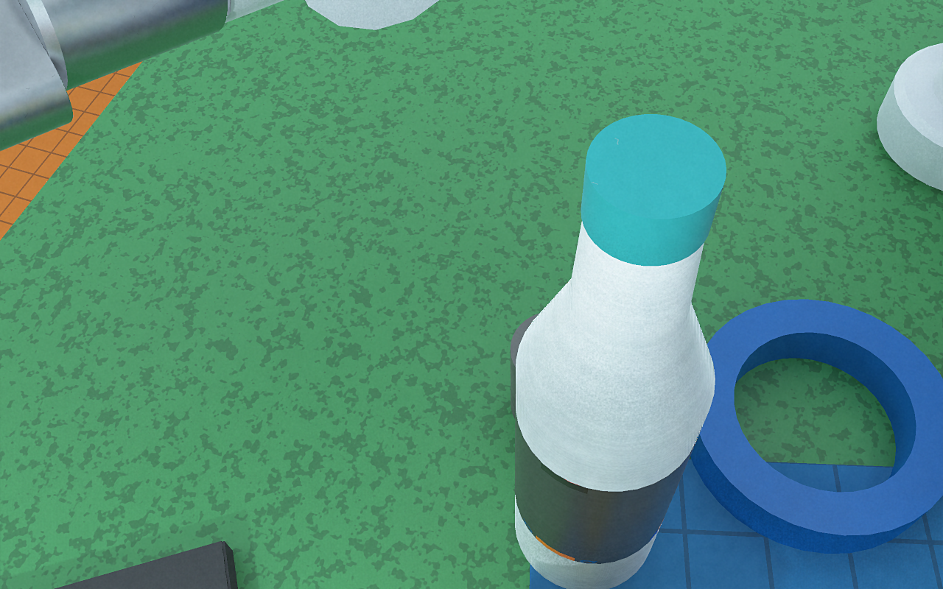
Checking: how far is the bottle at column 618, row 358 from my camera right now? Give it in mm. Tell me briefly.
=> Estimated at 231 mm.
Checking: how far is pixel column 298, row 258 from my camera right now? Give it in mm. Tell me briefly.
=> Estimated at 470 mm.
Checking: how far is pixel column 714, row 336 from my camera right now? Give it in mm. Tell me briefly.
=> Estimated at 406 mm.
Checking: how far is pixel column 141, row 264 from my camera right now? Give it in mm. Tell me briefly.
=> Estimated at 472 mm.
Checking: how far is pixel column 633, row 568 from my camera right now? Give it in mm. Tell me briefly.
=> Estimated at 360 mm.
